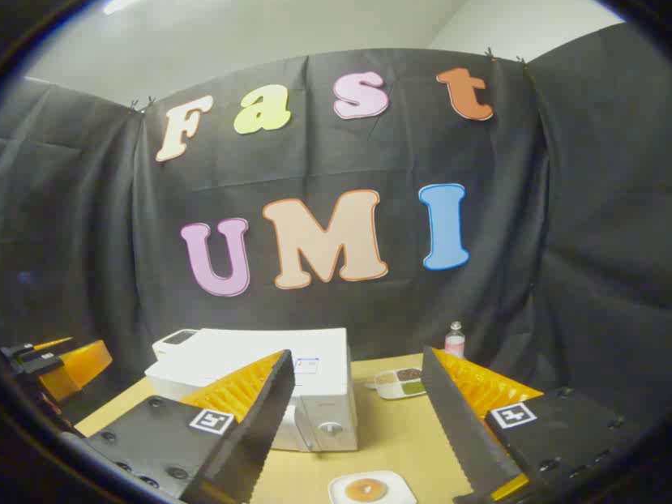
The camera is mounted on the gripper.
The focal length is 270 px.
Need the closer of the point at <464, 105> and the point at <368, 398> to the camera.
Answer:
point at <368, 398>
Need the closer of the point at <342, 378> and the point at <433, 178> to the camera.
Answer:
point at <342, 378>
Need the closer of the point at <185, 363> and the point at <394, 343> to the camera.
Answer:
point at <185, 363>
